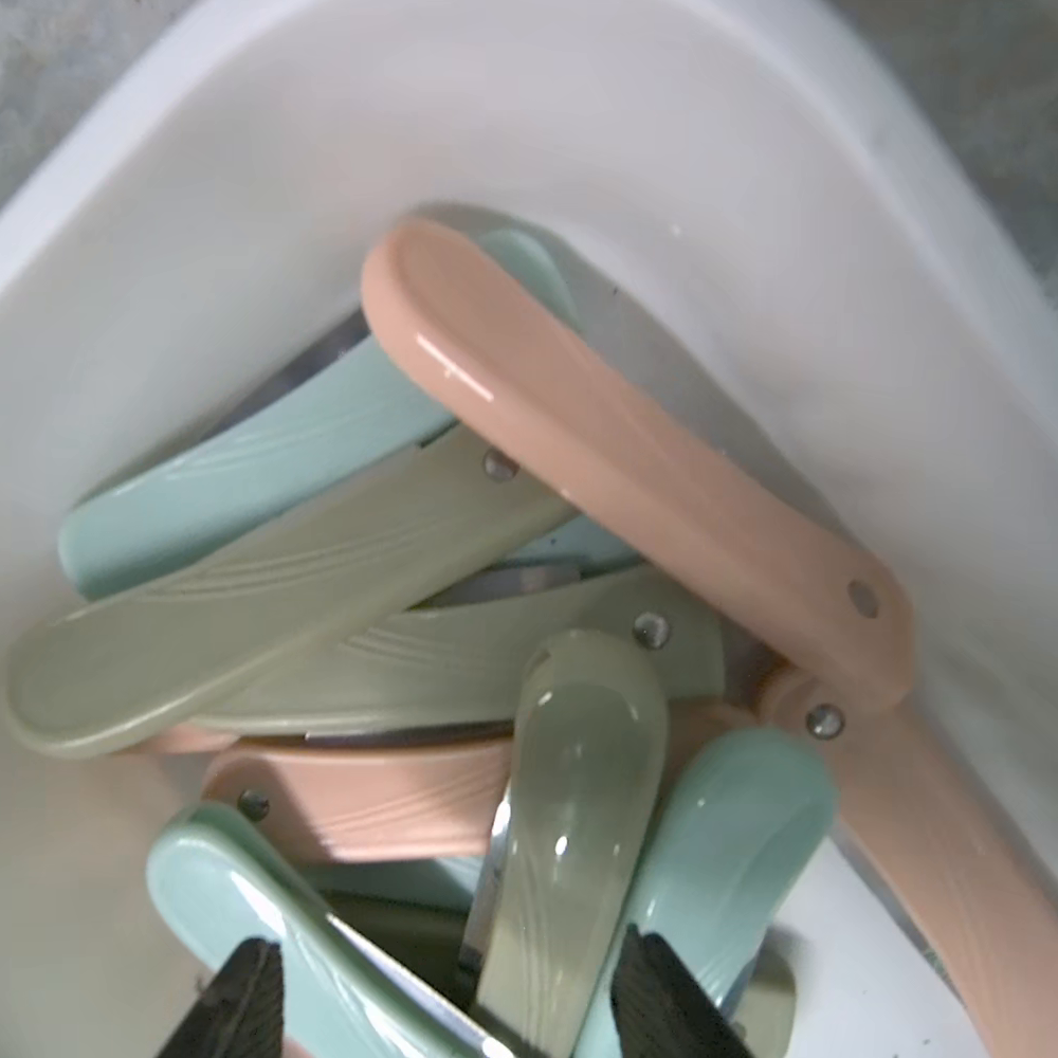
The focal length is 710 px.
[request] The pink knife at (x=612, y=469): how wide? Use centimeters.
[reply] 1.9 cm
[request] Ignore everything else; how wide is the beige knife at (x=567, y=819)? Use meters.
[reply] 0.023 m
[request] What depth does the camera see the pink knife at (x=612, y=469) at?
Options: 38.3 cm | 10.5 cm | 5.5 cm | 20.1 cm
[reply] 10.5 cm
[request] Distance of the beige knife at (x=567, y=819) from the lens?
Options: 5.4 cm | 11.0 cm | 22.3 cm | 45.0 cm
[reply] 11.0 cm
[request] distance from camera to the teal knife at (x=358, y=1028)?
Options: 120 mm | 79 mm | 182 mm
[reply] 120 mm
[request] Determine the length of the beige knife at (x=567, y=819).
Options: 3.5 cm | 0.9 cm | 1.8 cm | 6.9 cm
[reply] 6.9 cm
